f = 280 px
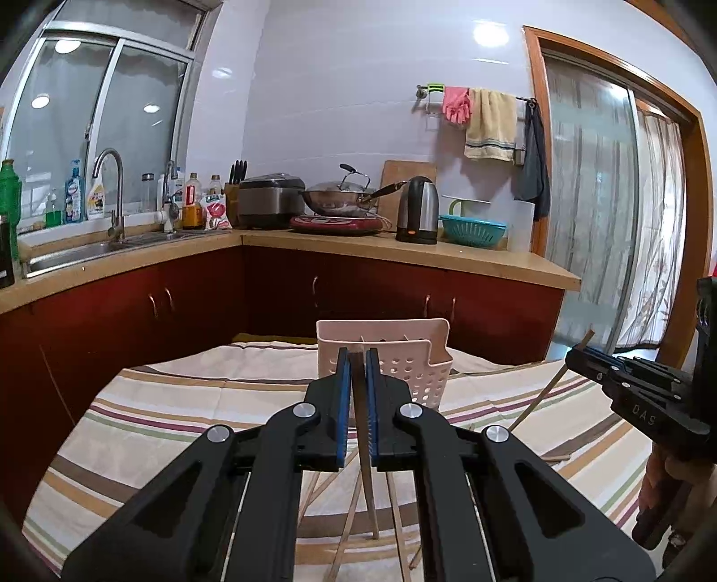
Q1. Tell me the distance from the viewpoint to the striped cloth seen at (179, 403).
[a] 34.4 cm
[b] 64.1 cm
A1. a

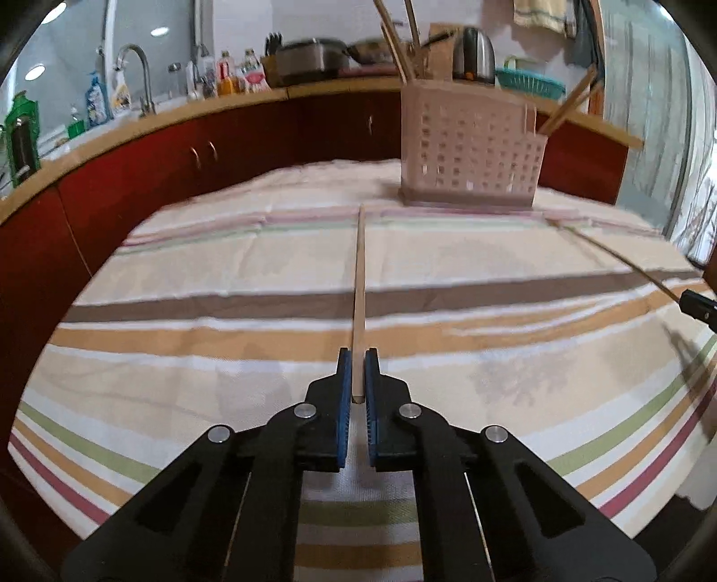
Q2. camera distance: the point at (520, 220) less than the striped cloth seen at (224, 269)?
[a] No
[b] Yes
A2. a

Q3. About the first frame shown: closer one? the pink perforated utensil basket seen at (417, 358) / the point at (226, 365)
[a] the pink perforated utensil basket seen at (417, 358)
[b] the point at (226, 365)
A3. a

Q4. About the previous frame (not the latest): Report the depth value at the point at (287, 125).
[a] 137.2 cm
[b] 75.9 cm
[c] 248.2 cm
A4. a

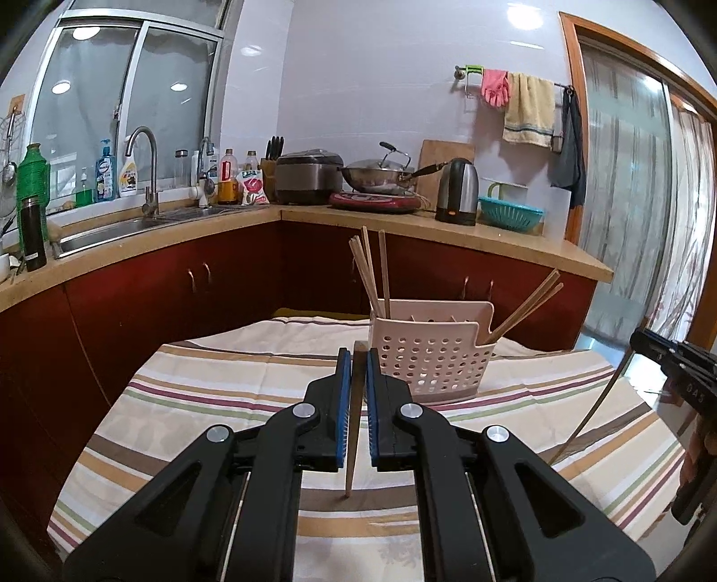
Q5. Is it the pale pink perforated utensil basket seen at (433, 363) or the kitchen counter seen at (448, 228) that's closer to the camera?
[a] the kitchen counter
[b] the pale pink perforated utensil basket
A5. b

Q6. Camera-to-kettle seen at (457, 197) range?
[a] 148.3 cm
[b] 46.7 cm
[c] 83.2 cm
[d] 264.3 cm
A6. c

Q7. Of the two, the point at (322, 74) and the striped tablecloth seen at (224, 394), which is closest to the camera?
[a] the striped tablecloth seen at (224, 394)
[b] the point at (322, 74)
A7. a

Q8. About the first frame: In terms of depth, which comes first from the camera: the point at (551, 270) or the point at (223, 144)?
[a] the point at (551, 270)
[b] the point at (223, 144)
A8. a

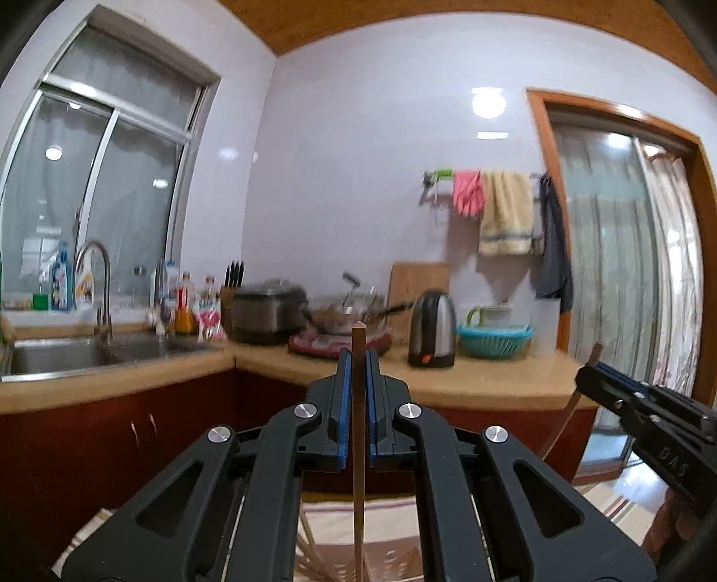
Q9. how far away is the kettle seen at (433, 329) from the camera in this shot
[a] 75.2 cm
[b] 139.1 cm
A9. a

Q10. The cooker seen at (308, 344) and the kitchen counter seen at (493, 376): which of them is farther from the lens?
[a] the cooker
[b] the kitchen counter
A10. a

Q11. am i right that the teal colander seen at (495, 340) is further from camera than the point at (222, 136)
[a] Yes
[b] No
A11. b

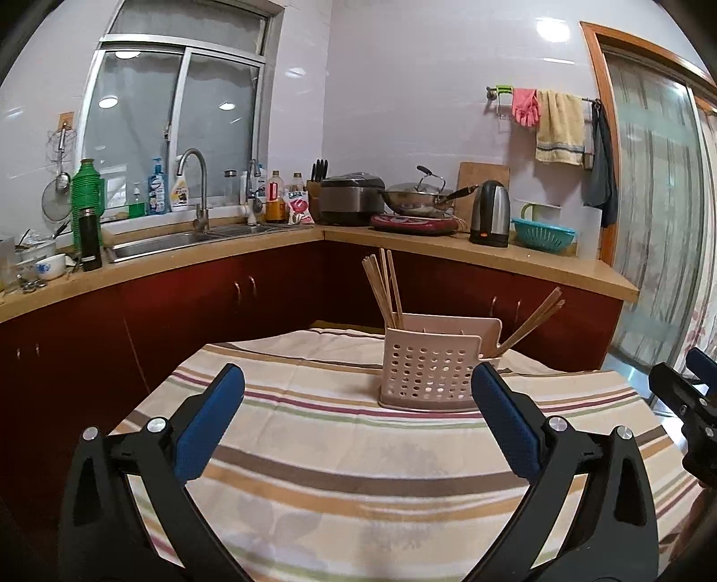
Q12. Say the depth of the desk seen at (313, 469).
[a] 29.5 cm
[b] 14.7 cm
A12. a

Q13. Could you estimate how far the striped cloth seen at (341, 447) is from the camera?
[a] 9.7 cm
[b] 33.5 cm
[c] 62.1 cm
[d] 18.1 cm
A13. b

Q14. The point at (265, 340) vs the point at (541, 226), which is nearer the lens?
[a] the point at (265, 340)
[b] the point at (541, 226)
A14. a

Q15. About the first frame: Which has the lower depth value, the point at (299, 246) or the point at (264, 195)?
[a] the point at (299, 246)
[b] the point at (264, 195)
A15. a

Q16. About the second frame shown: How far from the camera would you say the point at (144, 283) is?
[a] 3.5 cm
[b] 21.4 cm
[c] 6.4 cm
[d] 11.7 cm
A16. b

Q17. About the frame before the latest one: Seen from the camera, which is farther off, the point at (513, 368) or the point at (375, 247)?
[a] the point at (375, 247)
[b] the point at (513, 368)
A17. a

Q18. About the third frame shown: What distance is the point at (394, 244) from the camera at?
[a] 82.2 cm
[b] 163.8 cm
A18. a

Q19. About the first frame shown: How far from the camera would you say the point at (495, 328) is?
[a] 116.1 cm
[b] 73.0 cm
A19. b

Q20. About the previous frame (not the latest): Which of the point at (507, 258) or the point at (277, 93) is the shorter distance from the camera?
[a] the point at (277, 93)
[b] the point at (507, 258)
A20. b

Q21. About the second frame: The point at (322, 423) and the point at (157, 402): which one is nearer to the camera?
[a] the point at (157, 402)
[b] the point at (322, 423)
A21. b

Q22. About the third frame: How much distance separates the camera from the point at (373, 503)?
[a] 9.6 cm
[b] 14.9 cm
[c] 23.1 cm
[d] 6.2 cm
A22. c

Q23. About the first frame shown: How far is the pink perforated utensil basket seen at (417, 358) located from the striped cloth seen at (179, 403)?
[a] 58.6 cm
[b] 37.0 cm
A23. b

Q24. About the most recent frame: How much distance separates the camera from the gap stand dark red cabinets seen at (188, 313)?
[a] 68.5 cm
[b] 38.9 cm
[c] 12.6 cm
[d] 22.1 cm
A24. a

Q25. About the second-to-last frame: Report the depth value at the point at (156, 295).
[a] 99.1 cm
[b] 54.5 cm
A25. a

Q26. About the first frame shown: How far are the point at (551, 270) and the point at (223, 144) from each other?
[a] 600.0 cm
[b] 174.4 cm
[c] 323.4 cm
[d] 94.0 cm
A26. b

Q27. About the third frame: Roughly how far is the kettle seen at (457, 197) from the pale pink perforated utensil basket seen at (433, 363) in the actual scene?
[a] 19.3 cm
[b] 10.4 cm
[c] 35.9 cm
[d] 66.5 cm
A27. d

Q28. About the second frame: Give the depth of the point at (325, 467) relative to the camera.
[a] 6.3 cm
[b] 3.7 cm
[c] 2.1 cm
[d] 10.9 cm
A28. a

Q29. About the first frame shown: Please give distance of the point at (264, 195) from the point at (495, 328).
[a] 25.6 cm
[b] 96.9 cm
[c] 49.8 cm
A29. b

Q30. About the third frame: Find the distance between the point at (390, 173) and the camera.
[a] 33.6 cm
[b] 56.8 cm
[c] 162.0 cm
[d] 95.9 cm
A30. d

